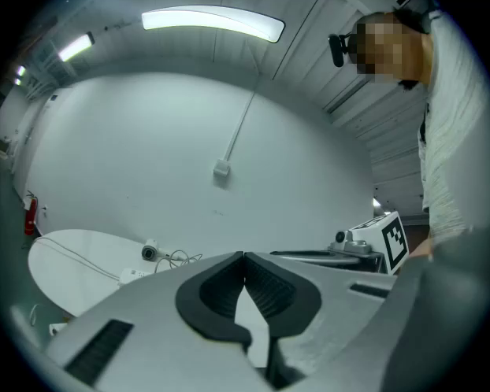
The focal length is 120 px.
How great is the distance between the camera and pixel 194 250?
2.047ft

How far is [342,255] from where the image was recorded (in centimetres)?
11.5

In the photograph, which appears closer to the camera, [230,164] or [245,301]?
[245,301]

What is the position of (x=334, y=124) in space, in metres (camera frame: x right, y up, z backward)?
(1.092, 0.884, -1.118)

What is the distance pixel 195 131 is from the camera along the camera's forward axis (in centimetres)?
71.6

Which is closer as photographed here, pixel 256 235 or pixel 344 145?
pixel 256 235

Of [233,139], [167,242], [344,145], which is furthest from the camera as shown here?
[344,145]

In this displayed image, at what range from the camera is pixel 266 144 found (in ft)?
2.759

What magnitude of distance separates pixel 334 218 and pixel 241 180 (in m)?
0.959

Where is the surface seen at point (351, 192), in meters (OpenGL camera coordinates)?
(1.210, 0.041, -1.094)

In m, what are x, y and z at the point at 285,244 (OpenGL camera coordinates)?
(0.288, -0.345, -0.786)

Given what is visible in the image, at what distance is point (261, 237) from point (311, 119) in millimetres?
1297

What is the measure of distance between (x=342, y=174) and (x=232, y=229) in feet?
4.168

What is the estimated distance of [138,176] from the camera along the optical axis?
591 millimetres

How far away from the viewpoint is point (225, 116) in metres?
0.786

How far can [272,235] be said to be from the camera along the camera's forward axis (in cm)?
76.5

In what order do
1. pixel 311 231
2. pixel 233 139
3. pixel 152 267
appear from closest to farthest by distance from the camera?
1. pixel 152 267
2. pixel 233 139
3. pixel 311 231

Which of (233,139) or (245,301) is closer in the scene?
(245,301)

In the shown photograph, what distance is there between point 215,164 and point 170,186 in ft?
0.982

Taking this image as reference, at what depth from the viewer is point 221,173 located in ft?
2.260

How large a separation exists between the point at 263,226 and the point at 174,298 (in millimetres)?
746

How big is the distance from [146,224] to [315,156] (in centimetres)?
140.1

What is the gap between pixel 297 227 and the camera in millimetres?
832
